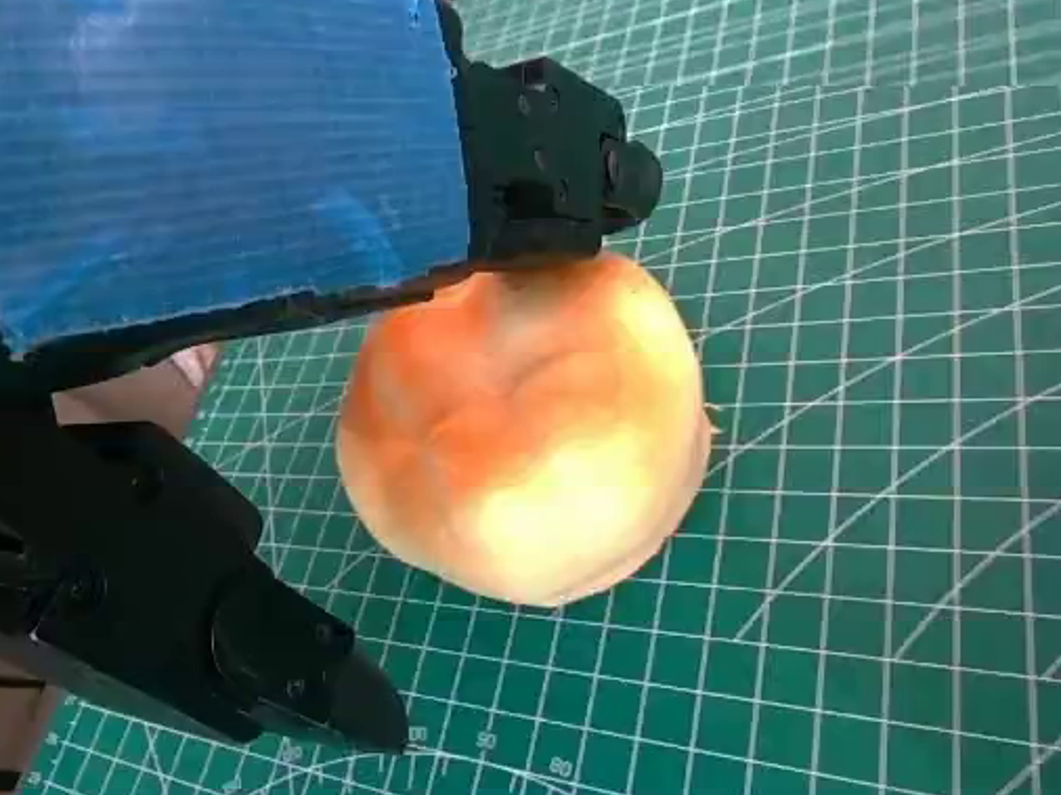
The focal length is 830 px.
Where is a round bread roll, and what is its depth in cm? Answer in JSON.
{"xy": [525, 428], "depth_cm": 13.7}
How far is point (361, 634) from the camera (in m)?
0.187
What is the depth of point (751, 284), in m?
0.187
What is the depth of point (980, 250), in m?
0.164
